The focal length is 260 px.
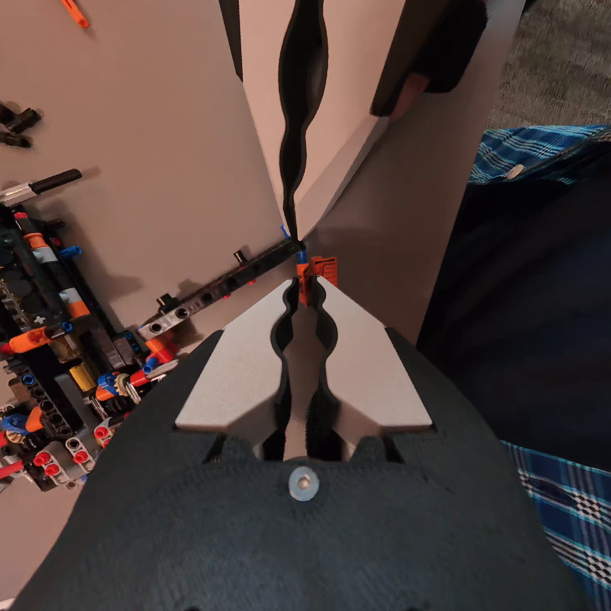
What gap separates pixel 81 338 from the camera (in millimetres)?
153

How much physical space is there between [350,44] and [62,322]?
6.26 inches

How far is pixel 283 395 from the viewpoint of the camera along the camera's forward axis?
0.072 m

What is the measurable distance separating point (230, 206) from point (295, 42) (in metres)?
0.083

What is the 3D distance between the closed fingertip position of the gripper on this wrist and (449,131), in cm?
12.5

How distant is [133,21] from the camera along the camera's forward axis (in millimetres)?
134

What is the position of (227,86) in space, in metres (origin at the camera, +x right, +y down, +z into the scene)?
(-0.044, -0.122, 0.142)

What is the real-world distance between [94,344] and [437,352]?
22.0 centimetres

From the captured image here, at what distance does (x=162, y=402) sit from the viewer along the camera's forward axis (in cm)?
6.9

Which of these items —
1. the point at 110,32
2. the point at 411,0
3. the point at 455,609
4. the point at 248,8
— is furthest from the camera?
the point at 110,32

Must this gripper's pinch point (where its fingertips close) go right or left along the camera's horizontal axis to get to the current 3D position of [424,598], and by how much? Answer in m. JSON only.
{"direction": "right", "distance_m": 0.017}

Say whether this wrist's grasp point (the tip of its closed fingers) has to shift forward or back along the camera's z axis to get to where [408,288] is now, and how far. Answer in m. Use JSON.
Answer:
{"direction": "forward", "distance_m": 0.019}

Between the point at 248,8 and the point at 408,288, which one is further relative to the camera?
the point at 408,288

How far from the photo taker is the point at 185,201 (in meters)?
0.151

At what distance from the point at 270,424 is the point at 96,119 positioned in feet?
0.602

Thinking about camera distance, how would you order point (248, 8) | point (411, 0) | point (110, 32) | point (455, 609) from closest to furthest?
point (455, 609) → point (411, 0) → point (248, 8) → point (110, 32)

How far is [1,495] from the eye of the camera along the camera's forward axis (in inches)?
6.80

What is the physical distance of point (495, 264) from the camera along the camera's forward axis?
0.537ft

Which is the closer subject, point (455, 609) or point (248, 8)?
point (455, 609)

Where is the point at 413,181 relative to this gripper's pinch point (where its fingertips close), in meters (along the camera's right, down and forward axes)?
(0.067, -0.061, 0.007)

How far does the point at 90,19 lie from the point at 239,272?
0.151 m

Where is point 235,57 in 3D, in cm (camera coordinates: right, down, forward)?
(-2.6, -9.4, 9.7)

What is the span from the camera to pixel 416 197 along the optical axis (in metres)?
0.161

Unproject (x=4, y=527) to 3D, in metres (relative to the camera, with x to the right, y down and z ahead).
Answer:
(-0.208, 0.153, 0.177)

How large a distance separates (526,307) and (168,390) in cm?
17.6

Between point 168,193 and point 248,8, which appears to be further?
point 168,193

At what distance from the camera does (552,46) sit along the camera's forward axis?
84.0 centimetres
